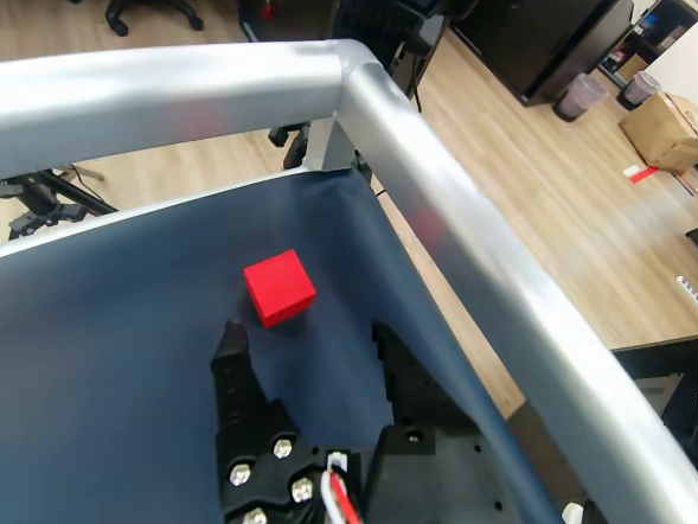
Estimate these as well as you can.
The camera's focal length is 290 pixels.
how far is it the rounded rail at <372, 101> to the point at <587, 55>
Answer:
2931mm
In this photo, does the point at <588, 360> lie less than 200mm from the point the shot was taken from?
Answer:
yes
